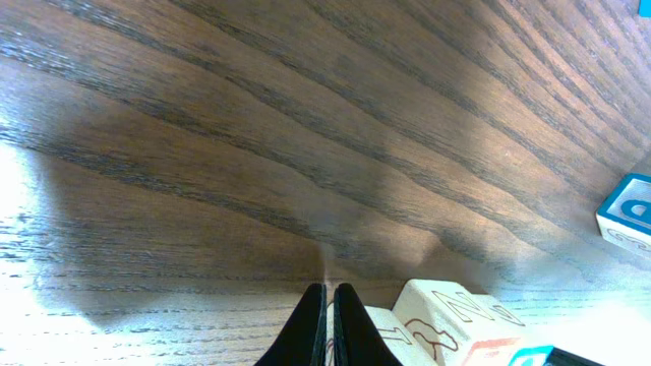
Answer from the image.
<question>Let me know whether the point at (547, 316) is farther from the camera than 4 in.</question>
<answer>yes</answer>
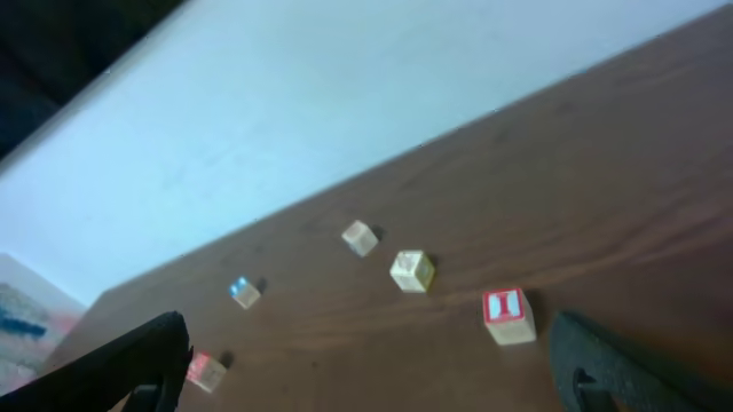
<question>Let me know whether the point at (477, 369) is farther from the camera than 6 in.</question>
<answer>yes</answer>
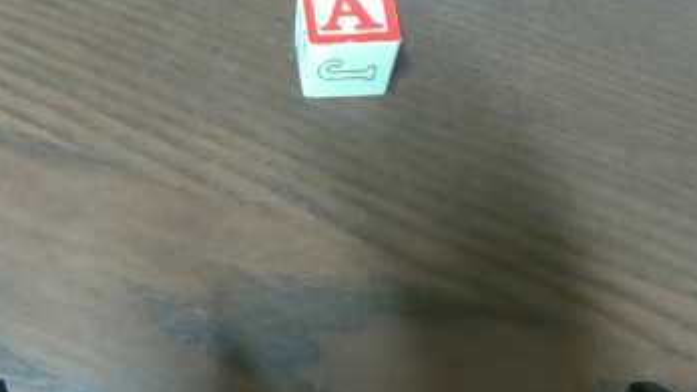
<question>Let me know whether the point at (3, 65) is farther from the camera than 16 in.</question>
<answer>no</answer>
